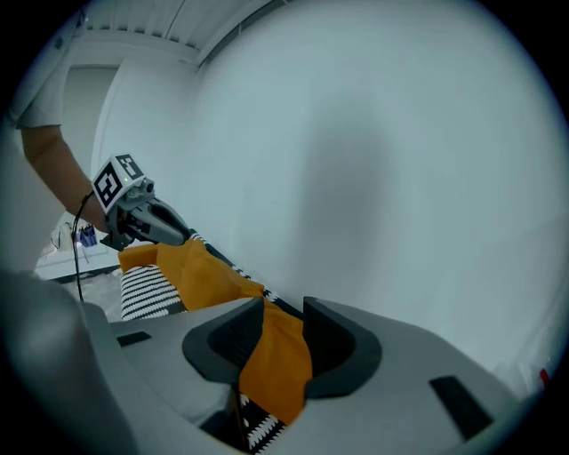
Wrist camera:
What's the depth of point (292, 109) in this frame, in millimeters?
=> roughly 403 millimeters
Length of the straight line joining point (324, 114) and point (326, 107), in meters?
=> roughly 0.025 meters
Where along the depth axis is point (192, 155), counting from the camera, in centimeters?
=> roughly 99.4 centimeters
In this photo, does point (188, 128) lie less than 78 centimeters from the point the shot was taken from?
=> nope
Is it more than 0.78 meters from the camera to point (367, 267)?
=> nope
